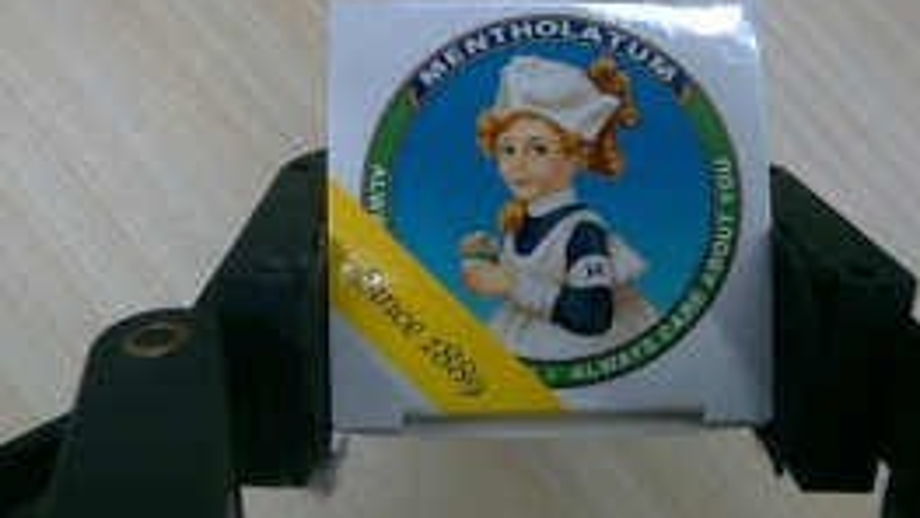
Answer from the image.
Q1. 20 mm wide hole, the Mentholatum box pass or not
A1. no

